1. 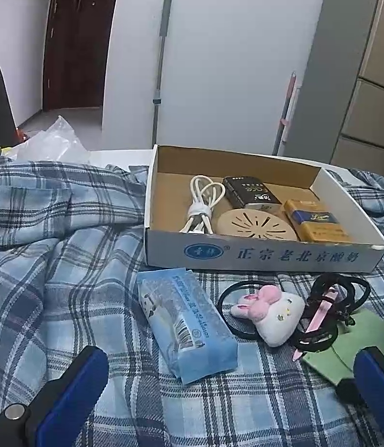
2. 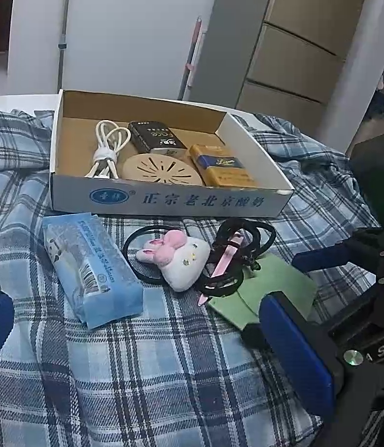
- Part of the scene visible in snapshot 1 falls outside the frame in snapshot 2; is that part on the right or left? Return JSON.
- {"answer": "left"}
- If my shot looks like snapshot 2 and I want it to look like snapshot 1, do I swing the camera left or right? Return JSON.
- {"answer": "left"}
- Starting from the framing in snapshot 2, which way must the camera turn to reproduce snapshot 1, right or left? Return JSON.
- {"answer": "left"}
